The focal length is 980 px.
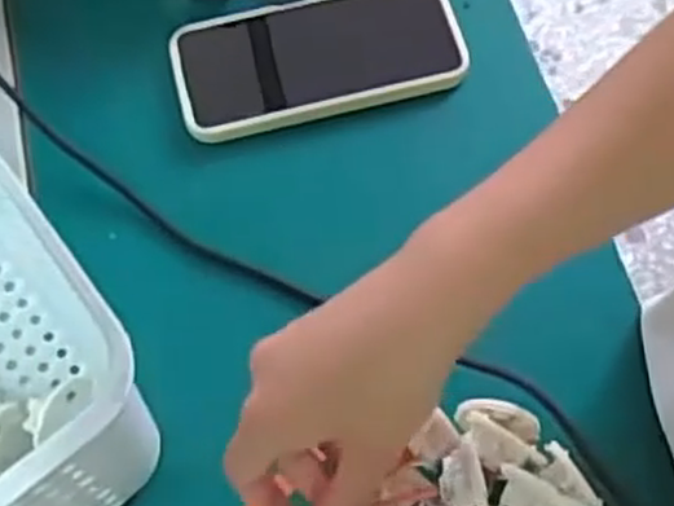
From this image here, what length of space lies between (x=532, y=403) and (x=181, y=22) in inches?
12.01

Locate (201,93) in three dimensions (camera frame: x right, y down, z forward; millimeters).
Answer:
(-77, -91, 555)

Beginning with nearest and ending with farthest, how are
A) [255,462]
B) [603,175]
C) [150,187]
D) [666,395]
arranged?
[603,175] < [255,462] < [666,395] < [150,187]

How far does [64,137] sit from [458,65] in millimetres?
227

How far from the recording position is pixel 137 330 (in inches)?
20.20

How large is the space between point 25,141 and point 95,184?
45mm

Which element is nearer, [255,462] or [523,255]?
[523,255]

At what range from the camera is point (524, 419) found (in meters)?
0.446

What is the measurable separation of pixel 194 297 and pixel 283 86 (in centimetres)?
13.3

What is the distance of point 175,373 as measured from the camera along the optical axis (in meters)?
0.504

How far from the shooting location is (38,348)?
0.501 m

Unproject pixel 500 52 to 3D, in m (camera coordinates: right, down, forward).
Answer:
(0.095, -0.117, 0.563)

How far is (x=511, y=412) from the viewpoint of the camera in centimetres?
44.6

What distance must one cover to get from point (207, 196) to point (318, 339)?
0.752 feet

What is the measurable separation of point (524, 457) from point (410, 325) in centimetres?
11.2

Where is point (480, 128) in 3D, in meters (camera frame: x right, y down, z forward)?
(0.086, -0.074, 0.580)

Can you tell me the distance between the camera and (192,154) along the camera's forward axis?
55.5cm

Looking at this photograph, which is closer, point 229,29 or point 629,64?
point 629,64

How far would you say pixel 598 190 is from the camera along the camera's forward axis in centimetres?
33.3

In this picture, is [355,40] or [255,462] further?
[355,40]

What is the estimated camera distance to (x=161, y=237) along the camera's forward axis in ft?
1.756

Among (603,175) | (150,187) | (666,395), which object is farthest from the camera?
(150,187)

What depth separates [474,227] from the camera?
340mm
